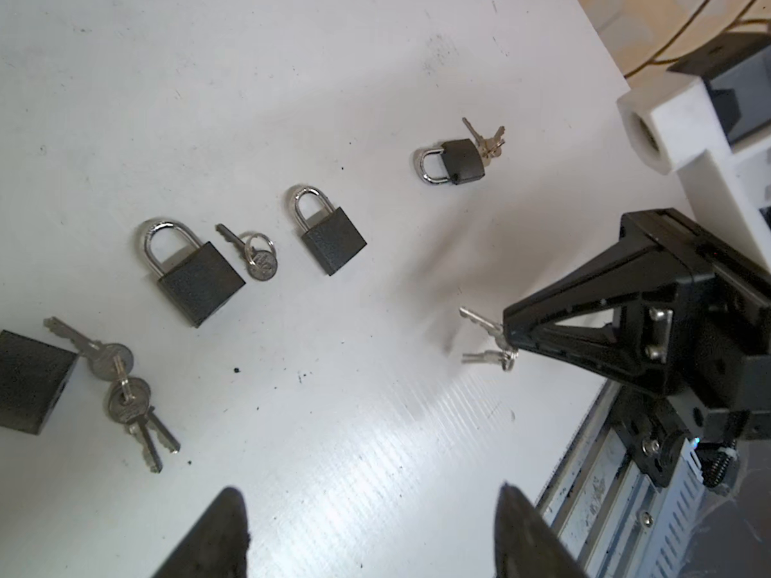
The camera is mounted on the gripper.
Input: To slide the dark lock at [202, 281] away from the centre of the photo, which side of it should you push on, right or left?
Output: right
Input: If this photo were rotated 360 degrees, which side would the dark lock be on, right or left?
Output: left
